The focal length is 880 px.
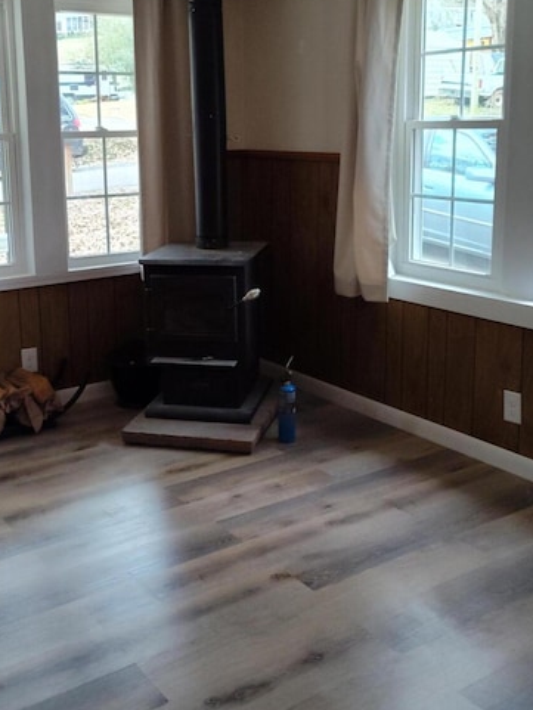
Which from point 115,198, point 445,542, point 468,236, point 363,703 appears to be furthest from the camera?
point 115,198

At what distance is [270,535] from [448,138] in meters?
1.89

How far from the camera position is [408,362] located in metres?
4.15

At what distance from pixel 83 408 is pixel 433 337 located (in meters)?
1.82

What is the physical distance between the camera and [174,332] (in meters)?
4.08

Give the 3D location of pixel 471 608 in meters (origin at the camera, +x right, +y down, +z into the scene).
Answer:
(0.61, 0.76, 2.74)

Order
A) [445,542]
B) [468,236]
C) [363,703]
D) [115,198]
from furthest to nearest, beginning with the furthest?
1. [115,198]
2. [468,236]
3. [445,542]
4. [363,703]

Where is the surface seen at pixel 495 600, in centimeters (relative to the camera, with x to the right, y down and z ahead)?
(70, 75, 279)

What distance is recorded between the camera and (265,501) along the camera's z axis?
3472 mm

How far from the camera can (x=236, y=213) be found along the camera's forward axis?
16.5ft

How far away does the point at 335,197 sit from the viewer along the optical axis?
14.3 feet

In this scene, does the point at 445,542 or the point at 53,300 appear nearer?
the point at 445,542

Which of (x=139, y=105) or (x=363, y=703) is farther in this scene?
(x=139, y=105)

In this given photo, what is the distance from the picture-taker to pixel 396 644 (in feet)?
8.39

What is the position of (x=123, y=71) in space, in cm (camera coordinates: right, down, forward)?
(-75, -149, 449)

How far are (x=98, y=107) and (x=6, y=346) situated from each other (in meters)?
1.33

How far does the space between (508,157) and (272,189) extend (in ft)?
5.00

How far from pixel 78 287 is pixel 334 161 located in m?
1.47

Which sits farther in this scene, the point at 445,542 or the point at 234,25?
the point at 234,25

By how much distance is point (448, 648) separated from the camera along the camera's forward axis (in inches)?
100.0

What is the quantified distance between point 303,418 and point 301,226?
3.33ft

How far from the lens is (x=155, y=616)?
2.67 meters

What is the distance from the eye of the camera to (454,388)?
12.9 feet
